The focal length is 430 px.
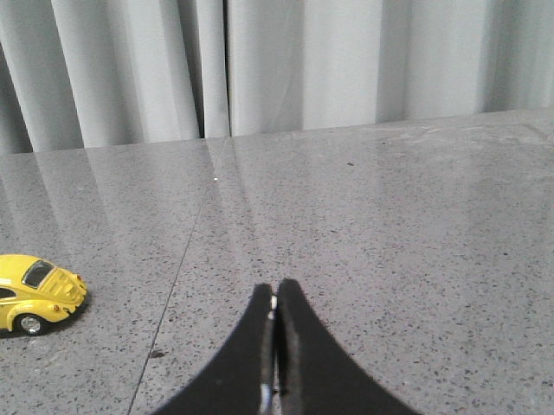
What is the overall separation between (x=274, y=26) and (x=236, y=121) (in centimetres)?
15.5

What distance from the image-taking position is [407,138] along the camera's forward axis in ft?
1.957

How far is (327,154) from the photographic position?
1.833 feet

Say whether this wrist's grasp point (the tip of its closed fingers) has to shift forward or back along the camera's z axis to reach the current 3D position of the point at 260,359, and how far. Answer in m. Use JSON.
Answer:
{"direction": "back", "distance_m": 0.040}

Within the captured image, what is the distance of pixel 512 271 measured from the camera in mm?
286

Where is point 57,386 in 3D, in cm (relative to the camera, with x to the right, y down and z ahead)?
(-11.4, 9.9, 22.5)

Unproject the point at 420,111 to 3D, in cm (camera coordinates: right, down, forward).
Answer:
(24.0, -14.2, 70.5)

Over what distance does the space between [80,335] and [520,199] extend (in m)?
0.372

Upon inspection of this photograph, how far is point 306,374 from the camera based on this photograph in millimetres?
71

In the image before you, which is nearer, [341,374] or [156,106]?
[341,374]

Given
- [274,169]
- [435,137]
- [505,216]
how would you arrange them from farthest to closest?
1. [435,137]
2. [274,169]
3. [505,216]

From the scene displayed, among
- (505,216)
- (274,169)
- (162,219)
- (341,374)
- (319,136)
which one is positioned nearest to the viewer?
(341,374)

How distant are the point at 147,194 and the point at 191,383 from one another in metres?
0.430

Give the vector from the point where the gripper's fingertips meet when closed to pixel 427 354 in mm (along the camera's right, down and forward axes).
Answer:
(77, 50, 109)

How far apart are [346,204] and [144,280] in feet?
0.647

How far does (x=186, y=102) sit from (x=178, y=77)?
40 mm

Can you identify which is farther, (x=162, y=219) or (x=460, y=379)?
(x=162, y=219)

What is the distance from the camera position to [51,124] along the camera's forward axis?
0.704 meters

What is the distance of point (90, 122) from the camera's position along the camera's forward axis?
0.678 meters

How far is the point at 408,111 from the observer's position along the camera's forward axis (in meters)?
0.709

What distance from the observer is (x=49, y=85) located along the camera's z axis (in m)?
0.685

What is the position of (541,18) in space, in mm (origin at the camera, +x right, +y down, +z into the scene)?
(401, -269, 644)

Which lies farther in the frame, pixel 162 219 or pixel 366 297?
pixel 162 219

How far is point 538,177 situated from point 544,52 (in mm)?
345

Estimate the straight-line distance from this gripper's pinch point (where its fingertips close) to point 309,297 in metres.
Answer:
0.166

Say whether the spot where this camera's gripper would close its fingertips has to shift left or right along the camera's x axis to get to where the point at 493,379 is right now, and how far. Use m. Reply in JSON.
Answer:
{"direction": "right", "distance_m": 0.103}

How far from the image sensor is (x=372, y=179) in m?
0.464
